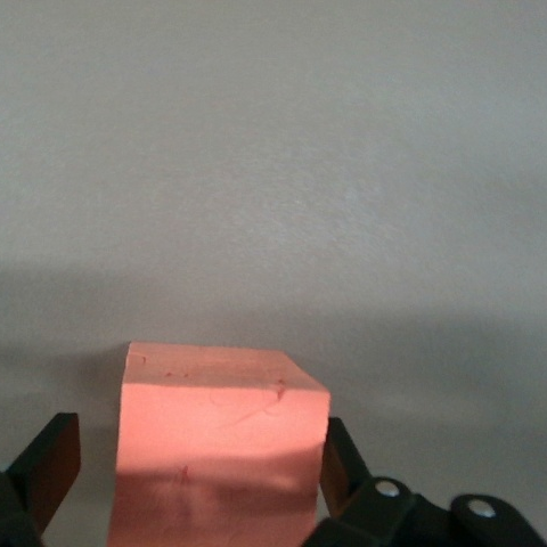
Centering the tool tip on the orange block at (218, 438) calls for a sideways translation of 0.8 cm right.
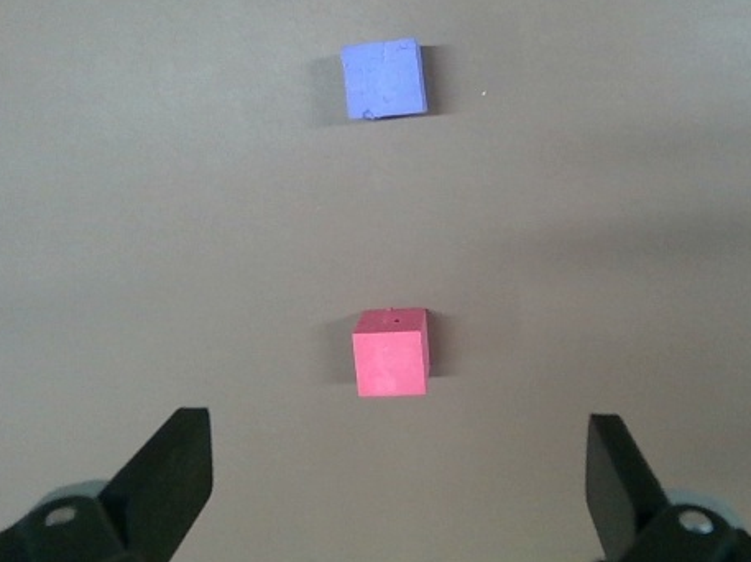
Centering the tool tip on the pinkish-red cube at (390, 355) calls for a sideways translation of 3.4 cm left.
